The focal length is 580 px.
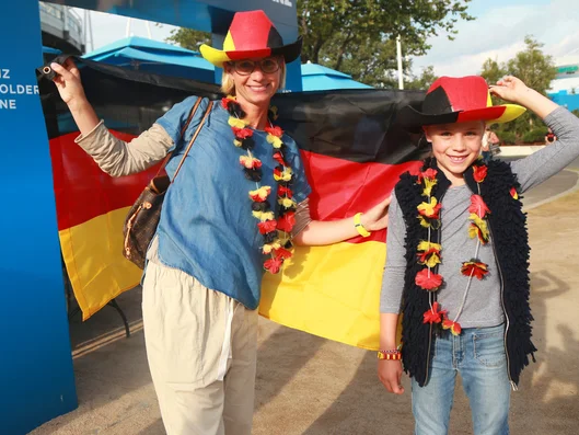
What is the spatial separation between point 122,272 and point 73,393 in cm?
88

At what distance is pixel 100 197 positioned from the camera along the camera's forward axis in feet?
11.6

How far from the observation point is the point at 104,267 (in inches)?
141

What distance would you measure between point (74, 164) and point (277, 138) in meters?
1.52

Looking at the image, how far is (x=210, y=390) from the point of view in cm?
224

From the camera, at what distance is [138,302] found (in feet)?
20.8

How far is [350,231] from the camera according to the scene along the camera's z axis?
260 centimetres

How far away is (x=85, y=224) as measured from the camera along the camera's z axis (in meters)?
3.48

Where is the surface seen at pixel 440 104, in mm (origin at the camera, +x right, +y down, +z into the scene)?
(563, -420, 2187)

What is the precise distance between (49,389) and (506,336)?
2.80m

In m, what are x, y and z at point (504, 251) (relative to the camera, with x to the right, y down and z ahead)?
(0.79, 0.13, 2.18)

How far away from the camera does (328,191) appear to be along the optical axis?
9.91 feet

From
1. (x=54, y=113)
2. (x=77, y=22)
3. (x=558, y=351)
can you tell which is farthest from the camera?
(x=77, y=22)

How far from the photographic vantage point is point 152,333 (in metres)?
2.22

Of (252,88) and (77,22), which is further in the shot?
(77,22)

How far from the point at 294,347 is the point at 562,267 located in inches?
143

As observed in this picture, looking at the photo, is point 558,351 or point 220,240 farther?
point 558,351

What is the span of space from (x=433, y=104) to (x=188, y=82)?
1.47 metres

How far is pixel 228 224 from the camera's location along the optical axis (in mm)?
2210

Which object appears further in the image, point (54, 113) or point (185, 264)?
point (54, 113)

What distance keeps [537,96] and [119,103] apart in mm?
1993

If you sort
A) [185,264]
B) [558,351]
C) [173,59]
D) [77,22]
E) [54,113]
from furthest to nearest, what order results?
[77,22] → [173,59] → [558,351] → [54,113] → [185,264]

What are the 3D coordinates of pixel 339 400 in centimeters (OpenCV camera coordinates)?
(34, 122, 391)
